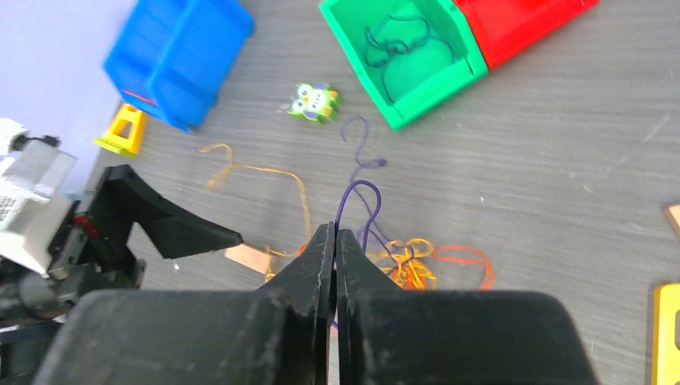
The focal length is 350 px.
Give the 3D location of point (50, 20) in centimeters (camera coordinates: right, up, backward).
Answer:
(-54.9, 32.6, -64.6)

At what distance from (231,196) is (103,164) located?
0.35 m

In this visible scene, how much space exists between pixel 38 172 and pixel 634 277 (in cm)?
44.7

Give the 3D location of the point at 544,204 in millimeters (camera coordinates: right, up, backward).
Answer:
(202, -11, -344)

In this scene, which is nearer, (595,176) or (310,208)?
(595,176)

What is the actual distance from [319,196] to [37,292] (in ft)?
0.95

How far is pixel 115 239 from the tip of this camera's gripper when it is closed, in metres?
0.20

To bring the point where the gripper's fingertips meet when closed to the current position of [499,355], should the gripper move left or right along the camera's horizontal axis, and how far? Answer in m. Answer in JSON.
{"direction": "right", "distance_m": 0.017}

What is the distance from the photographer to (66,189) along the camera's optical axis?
69.1 centimetres

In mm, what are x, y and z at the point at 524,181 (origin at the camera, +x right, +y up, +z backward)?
(189, 13, -356)

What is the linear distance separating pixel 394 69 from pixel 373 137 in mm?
96

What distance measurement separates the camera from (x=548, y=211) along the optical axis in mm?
341

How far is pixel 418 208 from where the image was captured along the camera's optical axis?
396mm

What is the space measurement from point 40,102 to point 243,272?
21.81 inches

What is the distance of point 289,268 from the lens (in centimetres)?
9.6

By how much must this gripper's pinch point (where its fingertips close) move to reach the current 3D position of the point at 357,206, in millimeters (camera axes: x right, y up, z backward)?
(22, 1, -279)

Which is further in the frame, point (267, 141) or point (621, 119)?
point (267, 141)

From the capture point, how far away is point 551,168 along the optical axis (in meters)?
0.35

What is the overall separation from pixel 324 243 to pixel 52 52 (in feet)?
2.70

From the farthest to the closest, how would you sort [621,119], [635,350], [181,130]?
[181,130] → [621,119] → [635,350]

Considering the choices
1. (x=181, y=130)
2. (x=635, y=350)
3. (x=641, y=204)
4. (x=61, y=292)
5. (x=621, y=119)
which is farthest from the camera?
(x=181, y=130)

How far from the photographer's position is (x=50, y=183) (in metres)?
0.19

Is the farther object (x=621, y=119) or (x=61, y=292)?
(x=621, y=119)

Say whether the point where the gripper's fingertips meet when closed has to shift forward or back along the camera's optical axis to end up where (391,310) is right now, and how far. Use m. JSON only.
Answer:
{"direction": "back", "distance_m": 0.116}

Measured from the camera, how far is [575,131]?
34.8 cm

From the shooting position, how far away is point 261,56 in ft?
1.85

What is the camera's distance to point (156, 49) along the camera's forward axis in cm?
60.2
